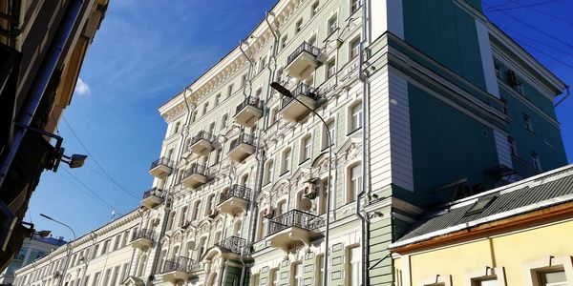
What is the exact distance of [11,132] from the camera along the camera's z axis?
8047mm

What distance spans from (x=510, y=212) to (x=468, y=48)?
53.2ft

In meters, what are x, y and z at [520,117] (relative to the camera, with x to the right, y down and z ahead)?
(14.75, -1.59, 27.41)

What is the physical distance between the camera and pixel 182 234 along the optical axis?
107 feet

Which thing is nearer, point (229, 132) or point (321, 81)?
point (321, 81)

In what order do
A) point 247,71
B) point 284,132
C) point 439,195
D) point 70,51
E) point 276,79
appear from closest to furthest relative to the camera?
1. point 70,51
2. point 439,195
3. point 284,132
4. point 276,79
5. point 247,71

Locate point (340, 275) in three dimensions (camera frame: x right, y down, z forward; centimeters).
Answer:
(207, 508, 1673)

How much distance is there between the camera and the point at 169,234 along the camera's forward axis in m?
34.6

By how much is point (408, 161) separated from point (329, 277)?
5.58m

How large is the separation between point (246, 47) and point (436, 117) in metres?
20.4

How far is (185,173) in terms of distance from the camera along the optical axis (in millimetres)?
35781

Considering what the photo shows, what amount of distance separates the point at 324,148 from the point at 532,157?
45.6 feet

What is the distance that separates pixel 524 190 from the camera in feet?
42.6

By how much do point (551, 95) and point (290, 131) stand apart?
67.3ft

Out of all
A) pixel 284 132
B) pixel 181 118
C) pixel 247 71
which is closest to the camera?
pixel 284 132

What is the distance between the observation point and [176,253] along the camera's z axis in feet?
107

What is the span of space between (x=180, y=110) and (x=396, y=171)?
3304cm

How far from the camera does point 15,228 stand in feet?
39.9

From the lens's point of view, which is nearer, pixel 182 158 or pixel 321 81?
pixel 321 81

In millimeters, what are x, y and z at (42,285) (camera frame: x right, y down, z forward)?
(-35002, 20481, 62500)

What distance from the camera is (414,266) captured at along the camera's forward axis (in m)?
13.6

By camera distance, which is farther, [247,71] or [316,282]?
[247,71]

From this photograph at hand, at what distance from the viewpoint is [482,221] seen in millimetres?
11820
